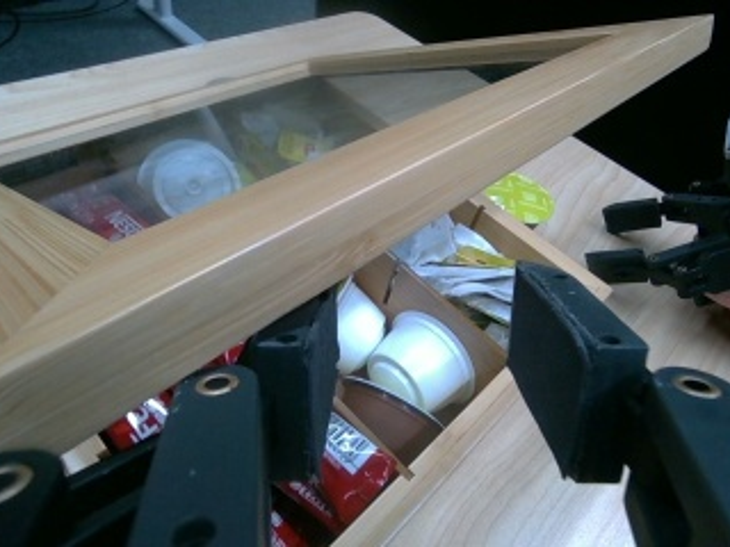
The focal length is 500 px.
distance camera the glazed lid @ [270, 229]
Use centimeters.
roughly 8.2 centimeters
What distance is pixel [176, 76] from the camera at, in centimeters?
roughly 43.4 centimeters
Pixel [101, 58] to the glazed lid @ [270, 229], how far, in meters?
roughly 1.860 meters
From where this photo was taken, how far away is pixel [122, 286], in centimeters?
roughly 7.4 centimeters
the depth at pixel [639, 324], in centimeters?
roughly 33.9 centimeters
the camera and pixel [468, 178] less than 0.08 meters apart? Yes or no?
no
